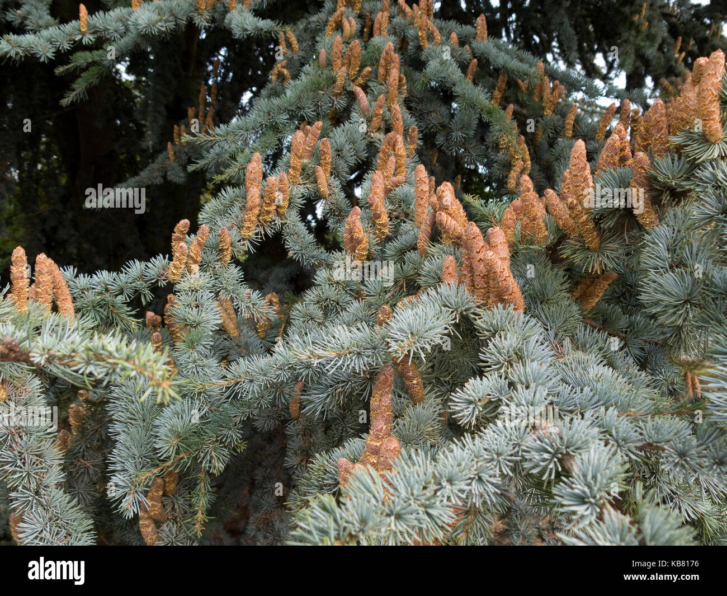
Prompt: How much farther from the camera is the brown pollen cone @ x=379, y=416 than the point at x=430, y=510? Give it in mm.
Response: Estimated 71 mm.

Prompt: Of the point at x=726, y=130 and the point at x=58, y=356, which lies nearer to the camera?
Response: The point at x=58, y=356, by the look of it.

Prompt: Range to the point at x=722, y=136? Give it in mm.
Response: 264 mm.

Prompt: From the brown pollen cone @ x=379, y=416, how far is the point at x=726, y=130? Give it in mm.
Response: Straight line: 227 mm.

